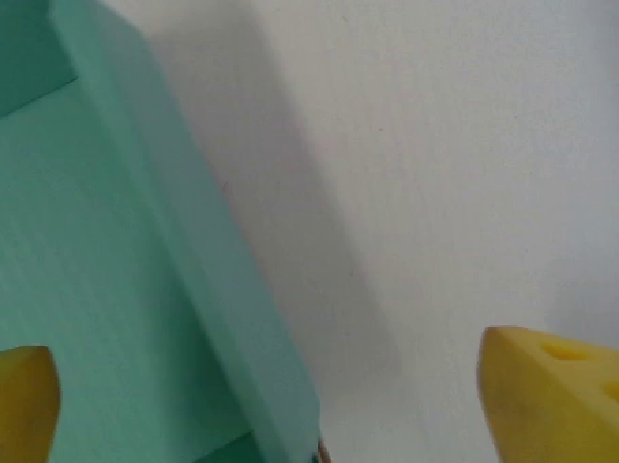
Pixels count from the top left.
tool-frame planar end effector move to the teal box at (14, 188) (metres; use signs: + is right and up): -0.06, +0.01
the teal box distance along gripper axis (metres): 0.05
